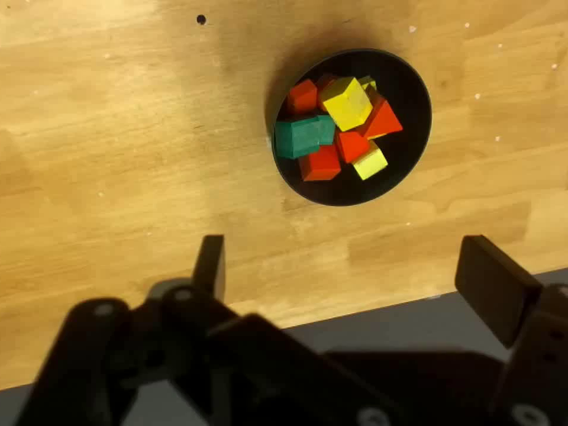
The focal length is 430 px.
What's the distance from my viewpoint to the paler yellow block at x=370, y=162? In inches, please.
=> 19.2 inches.
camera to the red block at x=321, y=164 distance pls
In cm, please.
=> 49.2 centimetres.
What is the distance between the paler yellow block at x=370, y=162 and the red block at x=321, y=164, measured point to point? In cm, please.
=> 5.4 centimetres.
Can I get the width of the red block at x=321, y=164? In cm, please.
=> 4.5 centimetres.
